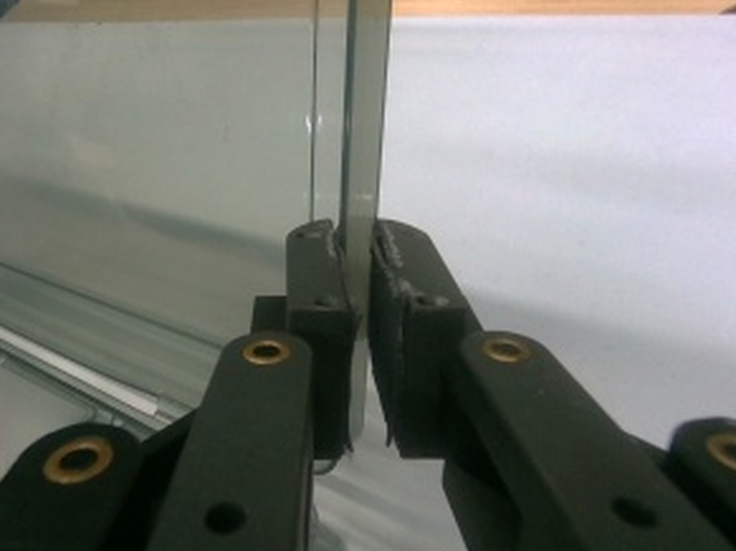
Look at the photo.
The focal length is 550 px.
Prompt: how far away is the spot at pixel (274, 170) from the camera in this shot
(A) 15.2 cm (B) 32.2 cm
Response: A

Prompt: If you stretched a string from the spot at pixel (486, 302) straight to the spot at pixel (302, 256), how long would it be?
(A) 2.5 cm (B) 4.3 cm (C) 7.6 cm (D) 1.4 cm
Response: C

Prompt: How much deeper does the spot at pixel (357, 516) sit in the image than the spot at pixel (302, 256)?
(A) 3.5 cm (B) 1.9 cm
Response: A

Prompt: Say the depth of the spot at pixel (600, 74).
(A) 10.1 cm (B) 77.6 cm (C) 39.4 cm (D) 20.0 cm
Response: D

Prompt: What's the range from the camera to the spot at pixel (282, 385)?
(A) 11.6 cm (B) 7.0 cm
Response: B

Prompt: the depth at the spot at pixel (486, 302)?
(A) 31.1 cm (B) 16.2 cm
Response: B

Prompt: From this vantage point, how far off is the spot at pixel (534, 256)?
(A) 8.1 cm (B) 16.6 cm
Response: B

